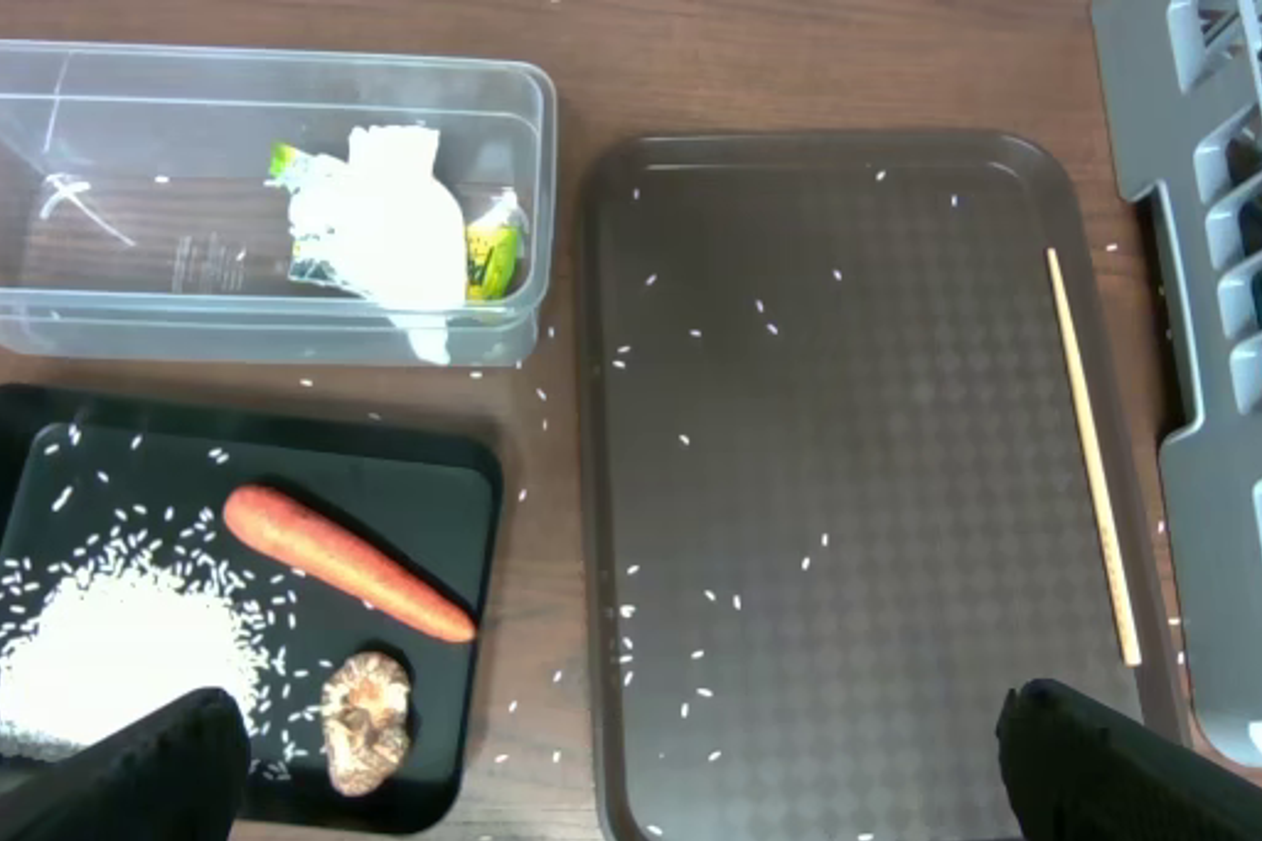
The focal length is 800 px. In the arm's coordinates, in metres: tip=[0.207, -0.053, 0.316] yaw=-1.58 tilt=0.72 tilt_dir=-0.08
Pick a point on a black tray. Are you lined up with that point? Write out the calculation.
Black tray: pixel (820, 315)
Spot straight below the gripper: (581, 676)
Error right in the picture ≈ 0.131 m
Error up in the picture ≈ 0.201 m
Picture right, in the arm's axes = (cos(yaw), sin(yaw)) = (cos(-1.58), sin(-1.58)) = (-0.009, -1.000)
Picture up, in the arm's axes = (-sin(yaw), cos(yaw)) = (1.000, -0.009)
Move = error right × picture right + error up × picture up = 0.131 × (-0.009, -1.000) + 0.201 × (1.000, -0.009) = (0.200, -0.133) m
Target = tip + move = (0.207, -0.053) + (0.200, -0.133) = (0.407, -0.186) m
Length of the move = √(0.200² + (-0.133)²) = 0.240 m
Lined up (within 0.02 m)? 0.240 ≥ 0.02, so no
